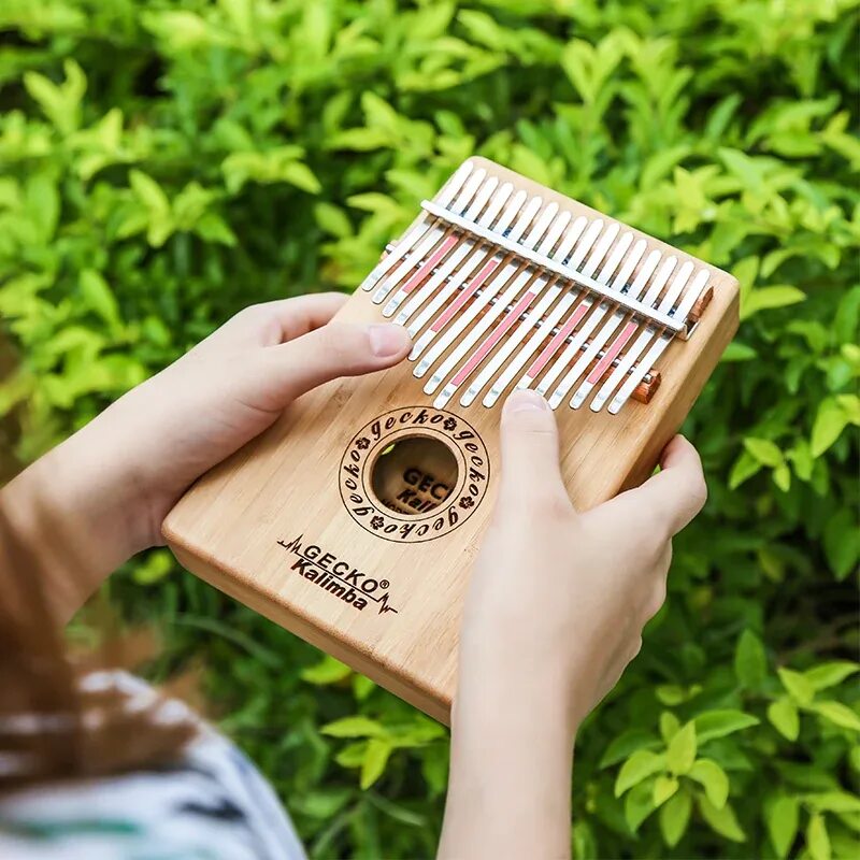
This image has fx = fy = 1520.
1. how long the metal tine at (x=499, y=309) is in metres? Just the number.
0.087
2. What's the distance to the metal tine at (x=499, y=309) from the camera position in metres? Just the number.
0.565
